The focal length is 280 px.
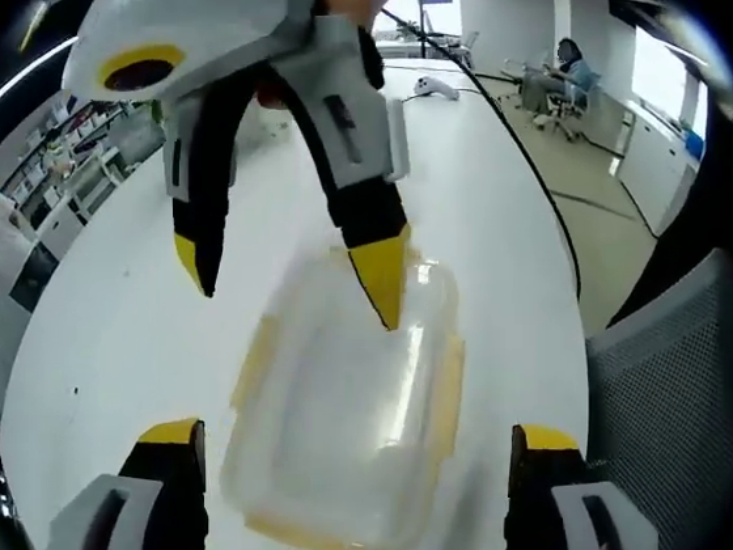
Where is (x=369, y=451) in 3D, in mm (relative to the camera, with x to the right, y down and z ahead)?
(3, 122, 165)

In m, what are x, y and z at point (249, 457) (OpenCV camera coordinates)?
(-0.090, 0.138, 0.165)

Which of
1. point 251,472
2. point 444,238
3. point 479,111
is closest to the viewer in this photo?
point 251,472

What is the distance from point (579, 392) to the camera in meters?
0.165

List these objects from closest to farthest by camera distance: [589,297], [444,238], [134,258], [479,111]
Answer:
[444,238] → [134,258] → [479,111] → [589,297]

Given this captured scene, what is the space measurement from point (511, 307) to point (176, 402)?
1.062 ft

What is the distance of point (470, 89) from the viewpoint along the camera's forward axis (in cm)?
68.6

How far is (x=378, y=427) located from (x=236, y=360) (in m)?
0.137

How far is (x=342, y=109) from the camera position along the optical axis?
0.081 metres

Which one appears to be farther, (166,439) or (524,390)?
(524,390)

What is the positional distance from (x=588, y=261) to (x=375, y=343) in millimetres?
1597

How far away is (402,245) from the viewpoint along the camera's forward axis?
0.325ft

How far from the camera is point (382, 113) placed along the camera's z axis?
0.261 ft

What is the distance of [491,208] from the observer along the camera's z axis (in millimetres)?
307

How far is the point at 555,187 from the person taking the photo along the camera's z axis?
161.6 cm

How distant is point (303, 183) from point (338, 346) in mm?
258

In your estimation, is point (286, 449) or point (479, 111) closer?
point (286, 449)

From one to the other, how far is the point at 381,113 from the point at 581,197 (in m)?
2.251

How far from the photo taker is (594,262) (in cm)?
118.7

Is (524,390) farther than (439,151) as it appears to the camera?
No

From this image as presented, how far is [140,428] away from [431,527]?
0.280m

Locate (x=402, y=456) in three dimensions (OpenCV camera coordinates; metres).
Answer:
(0.026, 0.124, 0.160)

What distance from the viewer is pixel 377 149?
8.6cm
